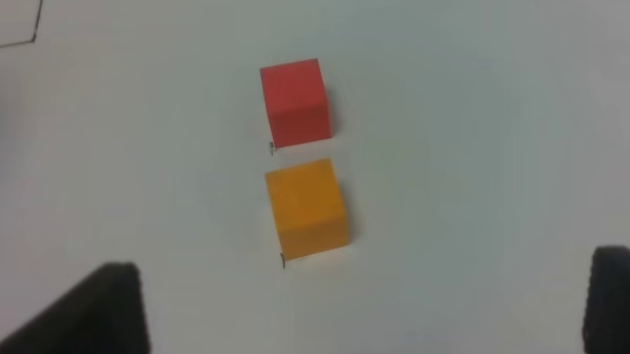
Q: Assuming the red block at x=293, y=90 stays put, should the orange cube at x=308, y=205 be carried down or up in the picture to reach it?
a) down
b) up
A: b) up
Q: How should the gripper move laterally to line up with the orange cube at x=308, y=205: to the right or to the left?
a) right
b) left
A: b) left
Q: Quick one: left or right to back the gripper off from the red block at x=293, y=90?
a) left
b) right
A: b) right
